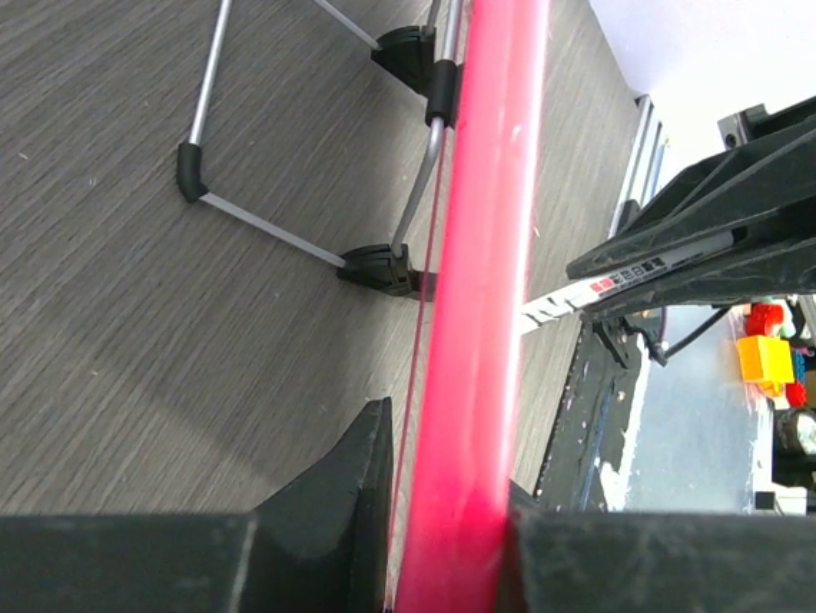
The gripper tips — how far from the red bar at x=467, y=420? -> about 8.7 cm
